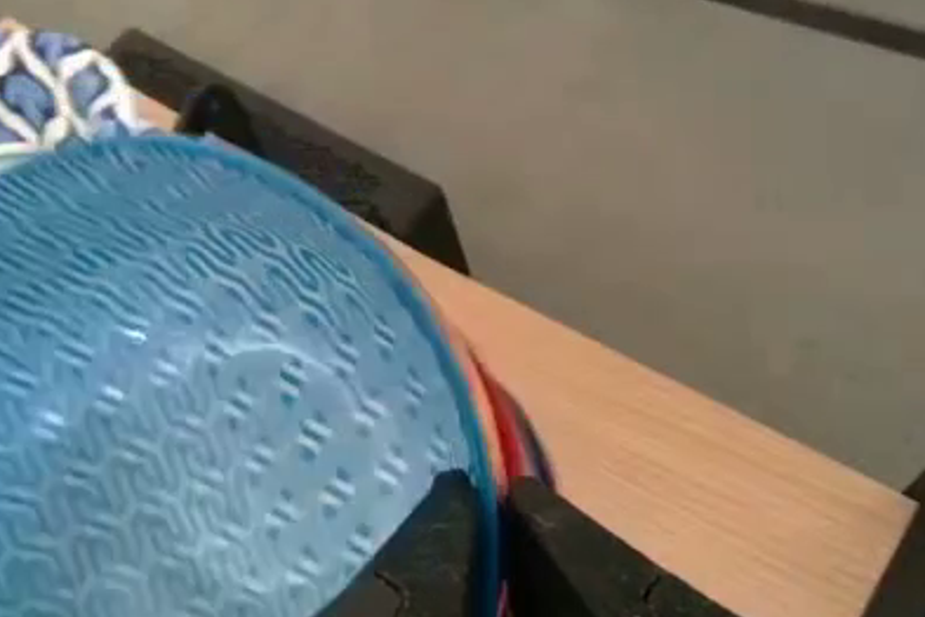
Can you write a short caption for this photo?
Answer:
A robot gripper reaches for a textured blue bowl stacked with others on a wooden surface.
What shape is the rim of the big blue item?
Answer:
Its rim is curved, like part of a circle.
Question for the scene: gripper goes 2.9 centimeters ahead in its facing direction — is the light blue bowl located at (132, 420) still beyond it? (yes/no)
Answer:
Yes.
Tell me the sideways offset of the light blue bowl located at (132, 420) relative to the end effector.
Answer:
Best guess: 6.6 centimeters left.
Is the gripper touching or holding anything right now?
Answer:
Its two dark fingers are on either side of the blue bowl's rim, and appear to be gripping it.
